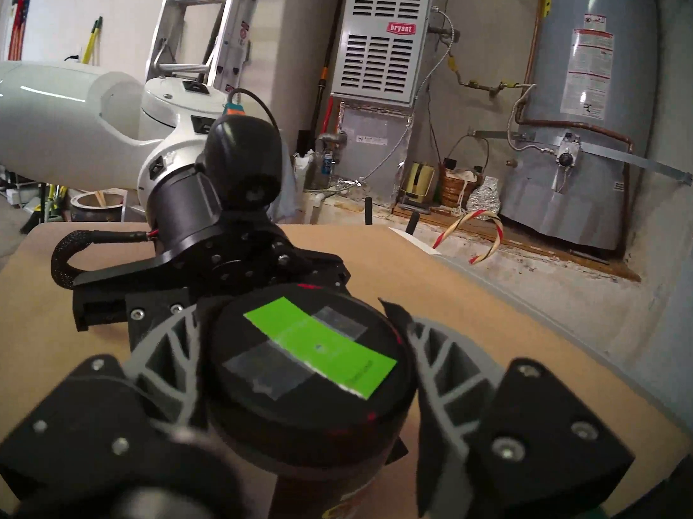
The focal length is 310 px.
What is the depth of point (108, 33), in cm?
168.9
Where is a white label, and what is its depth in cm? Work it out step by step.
Location: (360, 138)
Edges: (356, 138), (387, 142)
Apparent size = √((387 - 356)² + (142 - 138)²) = 31 px
Actual size ≈ 15.4 cm
Distance from the camera = focal length × actual size / apparent size = 310 × 15.4 / 31 = 154.0 cm
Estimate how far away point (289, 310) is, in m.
0.11
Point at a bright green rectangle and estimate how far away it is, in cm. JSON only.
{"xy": [355, 367], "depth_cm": 8.8}
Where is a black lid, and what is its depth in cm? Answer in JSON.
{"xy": [315, 425], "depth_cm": 7.0}
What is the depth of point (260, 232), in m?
0.16
